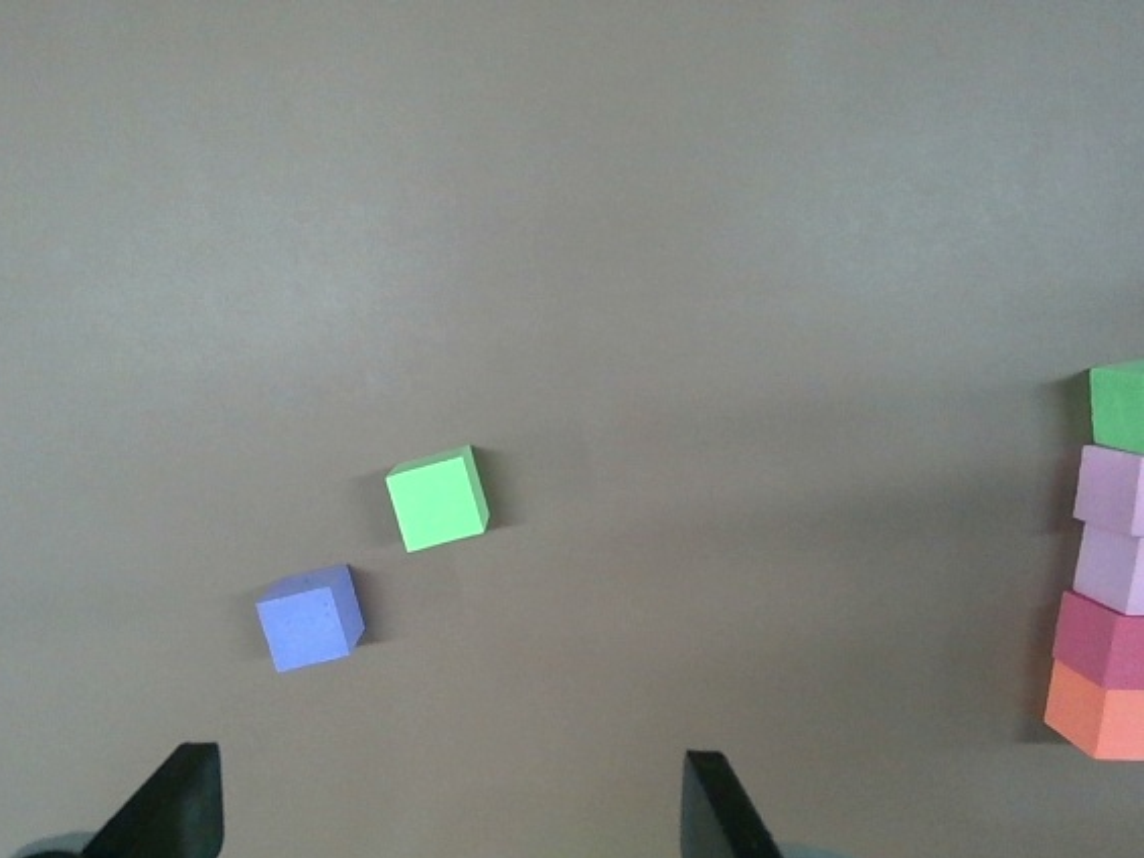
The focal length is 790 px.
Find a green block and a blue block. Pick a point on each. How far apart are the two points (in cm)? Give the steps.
Green block: pixel (436, 490), depth ≈ 58.3 cm
Blue block: pixel (308, 616), depth ≈ 60.9 cm
Difference across the image ≈ 14.1 cm
Depth difference = 60.9 - 58.3 = 2.6 cm
Distance = √(difference across the image² + depth difference²) = √(14.1² + 2.6²) = 14.3 cm
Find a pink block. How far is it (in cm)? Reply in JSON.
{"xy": [1110, 486], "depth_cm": 59.4}
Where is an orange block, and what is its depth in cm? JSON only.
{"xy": [1100, 719], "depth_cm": 61.0}
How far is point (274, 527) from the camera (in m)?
0.655
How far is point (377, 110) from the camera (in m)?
0.585
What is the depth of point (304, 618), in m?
0.610
